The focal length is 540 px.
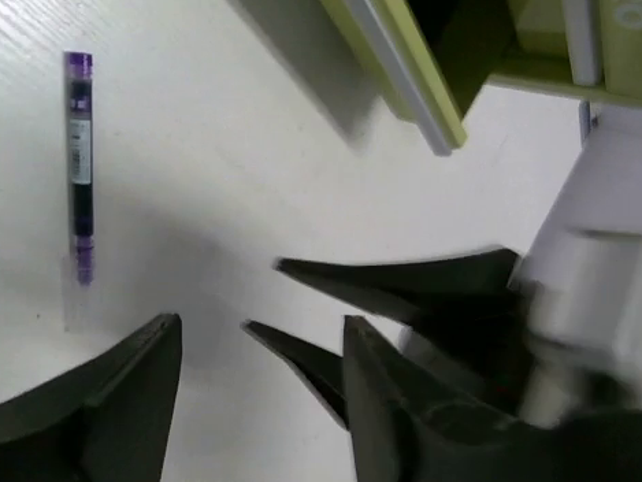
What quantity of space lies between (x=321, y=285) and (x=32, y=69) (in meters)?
0.165

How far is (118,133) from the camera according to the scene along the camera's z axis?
261 mm

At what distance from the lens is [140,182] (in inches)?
11.01

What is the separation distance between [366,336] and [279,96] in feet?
0.800

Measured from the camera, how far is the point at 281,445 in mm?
482

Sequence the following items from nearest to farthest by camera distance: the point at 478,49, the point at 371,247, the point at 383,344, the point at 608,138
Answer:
the point at 383,344 < the point at 478,49 < the point at 371,247 < the point at 608,138

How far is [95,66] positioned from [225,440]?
0.295 meters

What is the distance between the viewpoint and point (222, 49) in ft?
0.960

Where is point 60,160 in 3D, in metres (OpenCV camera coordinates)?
(-0.121, -0.037, 0.243)

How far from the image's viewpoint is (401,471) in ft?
0.235

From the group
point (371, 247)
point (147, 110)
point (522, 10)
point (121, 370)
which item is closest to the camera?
point (121, 370)

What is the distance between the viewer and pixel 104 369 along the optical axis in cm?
9.7

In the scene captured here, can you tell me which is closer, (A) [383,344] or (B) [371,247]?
(A) [383,344]

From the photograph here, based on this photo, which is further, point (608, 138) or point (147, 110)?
point (608, 138)

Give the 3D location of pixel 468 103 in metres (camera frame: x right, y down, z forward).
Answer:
(0.098, -0.091, 0.371)

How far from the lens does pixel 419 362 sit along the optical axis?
261mm

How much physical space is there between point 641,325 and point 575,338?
16 mm

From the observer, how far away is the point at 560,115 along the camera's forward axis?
72.9cm

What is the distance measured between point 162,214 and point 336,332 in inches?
9.29

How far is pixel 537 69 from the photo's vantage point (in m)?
0.367

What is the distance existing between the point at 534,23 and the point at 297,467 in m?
0.426

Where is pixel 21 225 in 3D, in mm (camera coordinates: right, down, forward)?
(-139, -7, 238)

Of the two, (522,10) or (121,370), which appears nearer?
(121,370)
